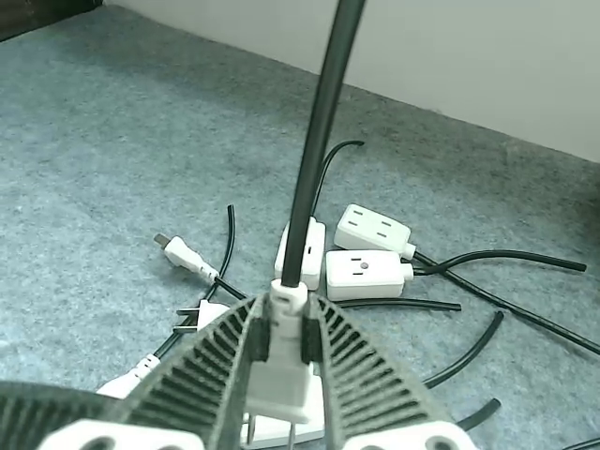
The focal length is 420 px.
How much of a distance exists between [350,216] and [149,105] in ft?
0.891

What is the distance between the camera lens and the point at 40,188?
1.158 feet

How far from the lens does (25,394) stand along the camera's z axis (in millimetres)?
96

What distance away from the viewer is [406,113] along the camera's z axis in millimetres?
440

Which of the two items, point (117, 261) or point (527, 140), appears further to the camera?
point (527, 140)

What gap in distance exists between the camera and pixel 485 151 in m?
0.396

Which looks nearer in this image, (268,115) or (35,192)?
(35,192)

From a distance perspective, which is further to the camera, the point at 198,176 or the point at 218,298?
the point at 198,176

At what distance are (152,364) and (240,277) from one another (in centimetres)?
7.8

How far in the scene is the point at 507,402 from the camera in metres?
0.236

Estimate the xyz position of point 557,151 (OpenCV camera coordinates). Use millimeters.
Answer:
(230, -69, 396)

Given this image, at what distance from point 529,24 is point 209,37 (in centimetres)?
38.6

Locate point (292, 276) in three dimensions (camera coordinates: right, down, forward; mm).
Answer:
(-5, 13, 112)

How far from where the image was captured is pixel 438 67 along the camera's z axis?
41.4 cm

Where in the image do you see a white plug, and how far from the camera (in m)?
(279, 381), 0.119 m

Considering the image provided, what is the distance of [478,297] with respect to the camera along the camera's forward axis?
285 millimetres

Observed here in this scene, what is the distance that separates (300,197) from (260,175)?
26.9 cm

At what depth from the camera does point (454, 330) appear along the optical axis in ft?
0.876
